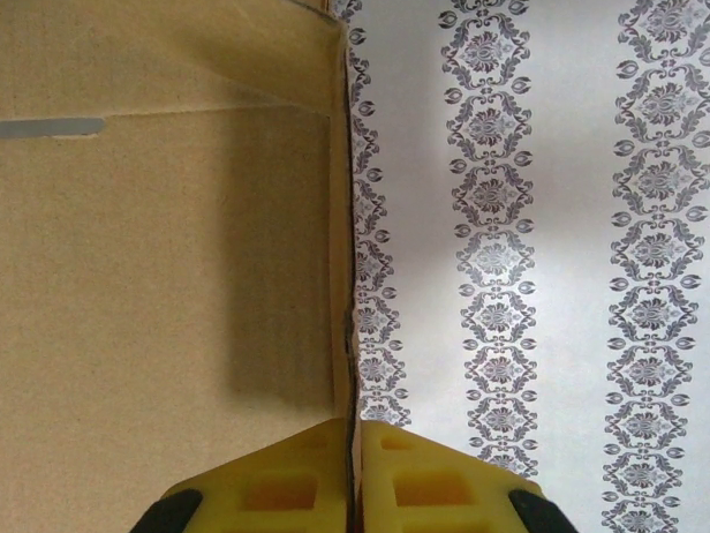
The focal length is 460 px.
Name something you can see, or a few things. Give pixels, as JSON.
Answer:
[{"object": "paper box", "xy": [157, 278]}]

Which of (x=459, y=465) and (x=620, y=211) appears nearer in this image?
(x=459, y=465)

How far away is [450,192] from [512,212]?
0.06 m

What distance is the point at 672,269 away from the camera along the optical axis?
390mm

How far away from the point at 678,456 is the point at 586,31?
15.93 inches

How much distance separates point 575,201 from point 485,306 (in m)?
0.12

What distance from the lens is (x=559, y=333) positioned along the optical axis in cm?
43.4

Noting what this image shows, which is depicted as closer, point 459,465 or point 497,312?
point 459,465

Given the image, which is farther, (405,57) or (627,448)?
(627,448)

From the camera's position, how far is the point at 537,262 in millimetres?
418

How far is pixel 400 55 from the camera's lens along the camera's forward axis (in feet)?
1.28

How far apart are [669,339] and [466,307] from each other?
0.598 feet

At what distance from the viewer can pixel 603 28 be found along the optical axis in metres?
0.35

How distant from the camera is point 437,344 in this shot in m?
0.47

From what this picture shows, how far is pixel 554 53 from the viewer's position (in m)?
0.36

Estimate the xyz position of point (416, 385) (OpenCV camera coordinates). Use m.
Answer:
(0.067, 0.129, 0.490)

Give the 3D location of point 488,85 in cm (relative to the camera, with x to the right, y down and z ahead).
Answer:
(11.2, -15.2, 38.2)

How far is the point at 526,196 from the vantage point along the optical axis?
40.2 centimetres
